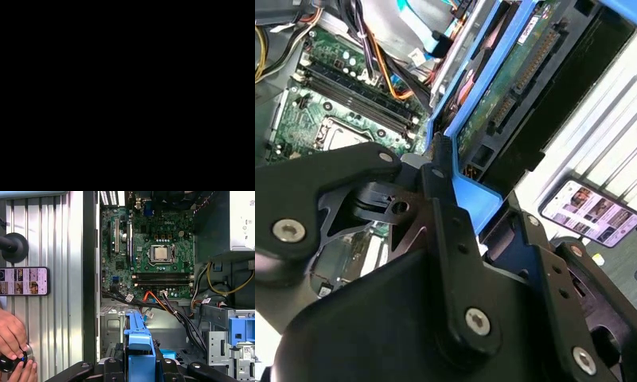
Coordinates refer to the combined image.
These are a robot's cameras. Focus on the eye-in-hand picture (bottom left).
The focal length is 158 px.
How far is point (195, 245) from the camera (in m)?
0.419
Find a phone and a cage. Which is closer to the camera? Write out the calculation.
Phone: pixel (24, 280), depth ≈ 42.6 cm
Cage: pixel (218, 346), depth ≈ 27.3 cm
Compare the depths: 27.3 < 42.6
Closer: cage
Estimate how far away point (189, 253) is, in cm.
41.9
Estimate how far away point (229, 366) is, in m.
0.277
